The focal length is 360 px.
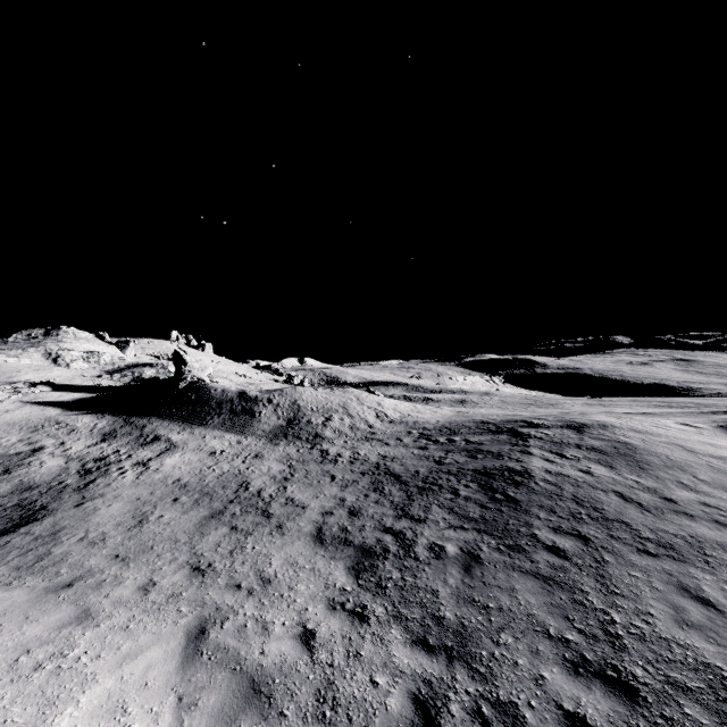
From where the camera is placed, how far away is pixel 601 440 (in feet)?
54.1

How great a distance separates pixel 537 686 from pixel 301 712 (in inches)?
133

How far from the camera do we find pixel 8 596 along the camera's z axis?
25.3 feet

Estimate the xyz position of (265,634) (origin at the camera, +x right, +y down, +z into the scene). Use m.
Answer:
(-1.74, 4.79, 6.43)

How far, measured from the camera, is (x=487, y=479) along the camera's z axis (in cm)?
1295

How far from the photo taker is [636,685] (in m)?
5.18

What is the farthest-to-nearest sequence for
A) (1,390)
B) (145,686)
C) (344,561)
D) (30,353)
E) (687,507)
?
(30,353), (1,390), (687,507), (344,561), (145,686)

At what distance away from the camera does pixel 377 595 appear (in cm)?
747

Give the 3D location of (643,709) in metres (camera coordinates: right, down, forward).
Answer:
(3.74, 4.62, 4.86)

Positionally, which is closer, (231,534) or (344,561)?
(344,561)

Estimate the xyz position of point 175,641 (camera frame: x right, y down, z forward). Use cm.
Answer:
(-324, 479, 627)

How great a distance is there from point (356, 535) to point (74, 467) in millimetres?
16653

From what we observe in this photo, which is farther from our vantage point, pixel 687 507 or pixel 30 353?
pixel 30 353

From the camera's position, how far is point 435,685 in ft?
17.6

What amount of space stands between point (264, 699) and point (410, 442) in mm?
15902

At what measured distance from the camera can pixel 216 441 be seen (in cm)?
2233

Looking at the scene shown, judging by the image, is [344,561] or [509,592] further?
[344,561]

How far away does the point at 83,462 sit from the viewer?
748 inches

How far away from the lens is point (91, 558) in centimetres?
941

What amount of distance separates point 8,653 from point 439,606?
7.37 meters

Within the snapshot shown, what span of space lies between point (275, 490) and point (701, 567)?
12.5 meters

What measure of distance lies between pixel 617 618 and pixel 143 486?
16.3m

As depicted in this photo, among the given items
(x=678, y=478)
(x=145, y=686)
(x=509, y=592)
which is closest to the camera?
(x=145, y=686)
